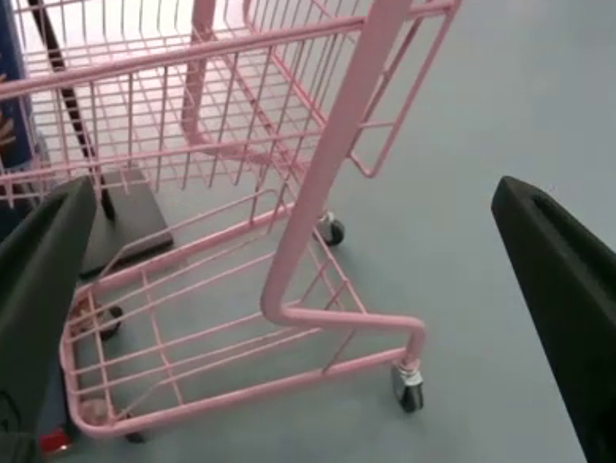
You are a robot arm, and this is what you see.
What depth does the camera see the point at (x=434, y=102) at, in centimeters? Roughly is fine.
163
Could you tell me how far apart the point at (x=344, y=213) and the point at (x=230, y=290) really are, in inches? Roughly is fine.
15
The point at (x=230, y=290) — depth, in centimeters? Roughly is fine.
110
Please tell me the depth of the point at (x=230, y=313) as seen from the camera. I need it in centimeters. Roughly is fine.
107
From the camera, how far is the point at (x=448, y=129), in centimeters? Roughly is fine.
156
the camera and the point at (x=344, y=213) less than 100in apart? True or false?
true
